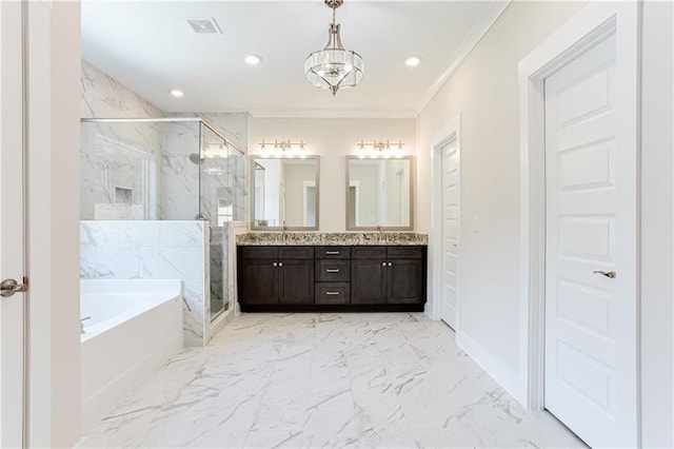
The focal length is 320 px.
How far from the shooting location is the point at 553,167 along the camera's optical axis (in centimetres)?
180

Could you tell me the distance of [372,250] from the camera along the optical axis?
157 inches

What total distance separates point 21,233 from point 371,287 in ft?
10.9

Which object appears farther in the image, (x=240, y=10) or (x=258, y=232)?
(x=258, y=232)

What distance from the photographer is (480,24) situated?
2.41m

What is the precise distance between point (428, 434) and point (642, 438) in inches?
34.7

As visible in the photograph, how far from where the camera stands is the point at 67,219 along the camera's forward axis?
1.28 meters

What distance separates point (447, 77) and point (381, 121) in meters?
1.35

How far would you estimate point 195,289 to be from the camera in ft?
9.59

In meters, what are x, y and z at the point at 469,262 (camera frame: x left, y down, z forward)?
(-1.13, 0.33, 2.77)

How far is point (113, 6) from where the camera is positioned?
7.39 feet

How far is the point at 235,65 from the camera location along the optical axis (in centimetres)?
312

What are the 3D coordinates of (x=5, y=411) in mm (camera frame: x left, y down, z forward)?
(1083, 611, 1060)

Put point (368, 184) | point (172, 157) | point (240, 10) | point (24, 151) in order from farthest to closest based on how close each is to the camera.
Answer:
point (368, 184) → point (172, 157) → point (240, 10) → point (24, 151)

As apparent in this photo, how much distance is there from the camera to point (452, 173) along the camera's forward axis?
11.0ft

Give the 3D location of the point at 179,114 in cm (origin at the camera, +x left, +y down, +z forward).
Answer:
(217, -152, 446)

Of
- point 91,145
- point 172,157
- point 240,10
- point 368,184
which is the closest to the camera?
point 240,10

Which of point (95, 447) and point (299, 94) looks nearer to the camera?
point (95, 447)

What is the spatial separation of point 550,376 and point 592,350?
0.40 meters

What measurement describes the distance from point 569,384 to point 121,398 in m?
2.62

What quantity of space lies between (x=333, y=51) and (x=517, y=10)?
1187mm

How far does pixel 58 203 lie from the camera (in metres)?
1.22

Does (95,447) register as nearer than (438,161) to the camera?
Yes
